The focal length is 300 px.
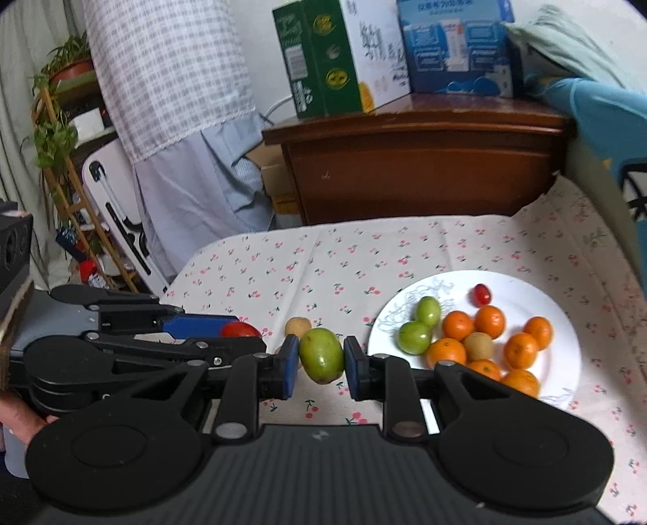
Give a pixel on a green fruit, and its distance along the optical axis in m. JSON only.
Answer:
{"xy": [322, 360], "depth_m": 0.126}

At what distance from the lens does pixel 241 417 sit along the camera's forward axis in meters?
0.06

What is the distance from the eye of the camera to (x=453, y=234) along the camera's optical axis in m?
0.39

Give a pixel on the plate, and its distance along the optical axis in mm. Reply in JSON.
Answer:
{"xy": [558, 384], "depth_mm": 178}

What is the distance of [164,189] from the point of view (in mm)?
652

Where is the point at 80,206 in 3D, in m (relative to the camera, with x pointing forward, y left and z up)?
(0.731, 0.770, 0.207)

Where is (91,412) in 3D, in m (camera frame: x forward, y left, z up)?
(0.051, 0.055, -0.034)

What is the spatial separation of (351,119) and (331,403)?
367mm

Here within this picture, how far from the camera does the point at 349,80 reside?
359mm

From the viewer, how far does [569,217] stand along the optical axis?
0.27 m

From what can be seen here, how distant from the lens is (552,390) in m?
0.18

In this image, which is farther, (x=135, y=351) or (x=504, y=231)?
(x=504, y=231)

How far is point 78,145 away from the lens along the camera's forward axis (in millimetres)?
620

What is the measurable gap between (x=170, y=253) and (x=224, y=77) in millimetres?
469

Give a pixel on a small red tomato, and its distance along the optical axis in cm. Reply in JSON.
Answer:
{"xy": [482, 294], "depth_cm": 27.4}

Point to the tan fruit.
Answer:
(298,326)

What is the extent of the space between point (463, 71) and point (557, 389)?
0.58 meters

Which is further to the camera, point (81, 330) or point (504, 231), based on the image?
point (504, 231)

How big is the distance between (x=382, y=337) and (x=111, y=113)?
808 mm

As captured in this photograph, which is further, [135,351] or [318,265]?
[318,265]

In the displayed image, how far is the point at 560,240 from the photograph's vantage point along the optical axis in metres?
0.29

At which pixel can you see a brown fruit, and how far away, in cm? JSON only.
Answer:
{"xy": [478, 346], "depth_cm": 22.1}
